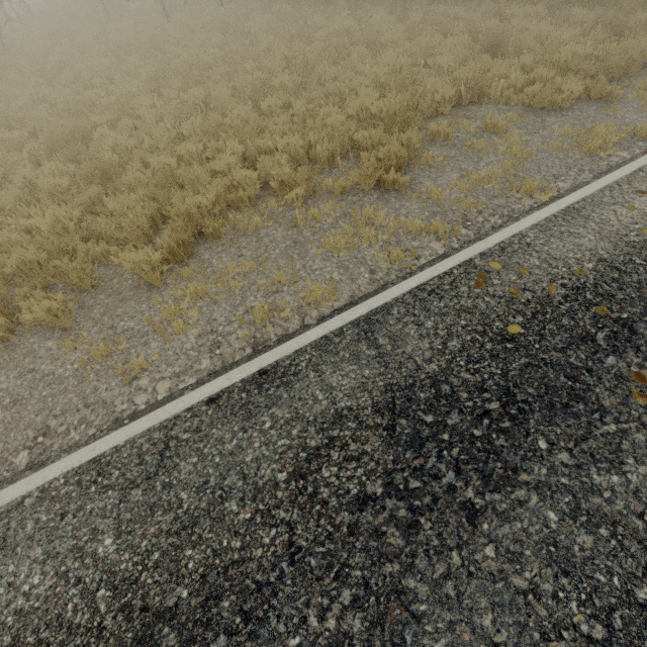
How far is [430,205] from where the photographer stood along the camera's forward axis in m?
5.21

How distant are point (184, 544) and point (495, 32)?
12276 millimetres

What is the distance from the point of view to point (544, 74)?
22.9ft

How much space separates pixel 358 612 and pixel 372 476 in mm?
863

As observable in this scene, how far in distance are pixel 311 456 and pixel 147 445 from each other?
162cm

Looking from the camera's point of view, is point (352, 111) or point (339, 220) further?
point (352, 111)

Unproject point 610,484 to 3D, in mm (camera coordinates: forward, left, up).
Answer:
(2477, -2194, -1234)

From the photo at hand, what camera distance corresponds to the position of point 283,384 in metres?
3.35

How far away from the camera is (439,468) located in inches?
105

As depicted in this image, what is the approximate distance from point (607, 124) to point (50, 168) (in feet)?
35.4

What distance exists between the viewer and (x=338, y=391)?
322 cm

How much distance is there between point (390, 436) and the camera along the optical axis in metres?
2.89

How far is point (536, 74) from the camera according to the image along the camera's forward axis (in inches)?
282

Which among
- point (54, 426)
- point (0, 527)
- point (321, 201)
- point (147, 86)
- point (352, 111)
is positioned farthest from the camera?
point (147, 86)

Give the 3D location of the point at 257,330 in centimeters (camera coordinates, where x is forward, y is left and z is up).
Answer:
(402, 82, -8)

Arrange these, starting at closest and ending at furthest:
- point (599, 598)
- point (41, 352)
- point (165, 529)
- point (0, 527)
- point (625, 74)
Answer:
point (599, 598)
point (165, 529)
point (0, 527)
point (41, 352)
point (625, 74)

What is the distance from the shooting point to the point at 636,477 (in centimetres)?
249

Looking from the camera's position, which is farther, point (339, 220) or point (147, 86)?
point (147, 86)

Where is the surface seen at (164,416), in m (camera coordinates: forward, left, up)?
(3.30, 1.62, -0.94)

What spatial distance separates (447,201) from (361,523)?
4.76m

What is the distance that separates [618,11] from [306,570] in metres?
14.9

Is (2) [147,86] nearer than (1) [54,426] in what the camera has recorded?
No

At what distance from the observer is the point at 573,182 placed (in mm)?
5152
